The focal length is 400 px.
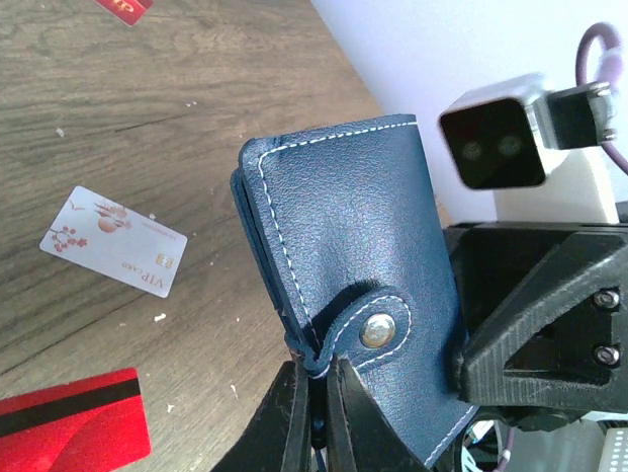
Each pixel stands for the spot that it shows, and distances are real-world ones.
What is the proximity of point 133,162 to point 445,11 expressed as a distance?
1.646ft

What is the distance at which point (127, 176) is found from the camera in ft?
0.996

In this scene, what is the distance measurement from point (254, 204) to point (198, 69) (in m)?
0.367

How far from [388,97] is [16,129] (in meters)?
0.539

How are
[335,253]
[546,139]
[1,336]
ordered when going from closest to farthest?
1. [335,253]
2. [546,139]
3. [1,336]

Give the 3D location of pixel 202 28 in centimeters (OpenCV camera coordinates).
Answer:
(-12.1, -22.5, 43.0)

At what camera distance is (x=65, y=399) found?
0.223 metres

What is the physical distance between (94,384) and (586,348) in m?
0.253

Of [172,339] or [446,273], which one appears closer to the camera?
[446,273]

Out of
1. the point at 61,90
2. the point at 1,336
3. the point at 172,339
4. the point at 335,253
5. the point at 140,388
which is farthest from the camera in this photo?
the point at 61,90

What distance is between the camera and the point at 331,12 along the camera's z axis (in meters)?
0.664

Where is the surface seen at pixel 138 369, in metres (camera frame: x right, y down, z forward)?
(-0.113, 0.086, 0.254)

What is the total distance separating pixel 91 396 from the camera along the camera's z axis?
0.231 metres

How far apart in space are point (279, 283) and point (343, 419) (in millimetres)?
36

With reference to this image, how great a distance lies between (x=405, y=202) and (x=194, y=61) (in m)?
0.367

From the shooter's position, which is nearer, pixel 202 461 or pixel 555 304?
pixel 555 304

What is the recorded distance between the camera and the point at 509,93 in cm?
15.5

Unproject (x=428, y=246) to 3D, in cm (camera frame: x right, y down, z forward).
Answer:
(3.3, 0.3, 11.6)

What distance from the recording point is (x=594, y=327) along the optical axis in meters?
0.140

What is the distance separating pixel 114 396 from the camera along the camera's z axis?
239mm

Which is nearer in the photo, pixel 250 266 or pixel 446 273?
pixel 446 273

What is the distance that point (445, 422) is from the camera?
4.78 inches

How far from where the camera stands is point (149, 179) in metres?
0.314
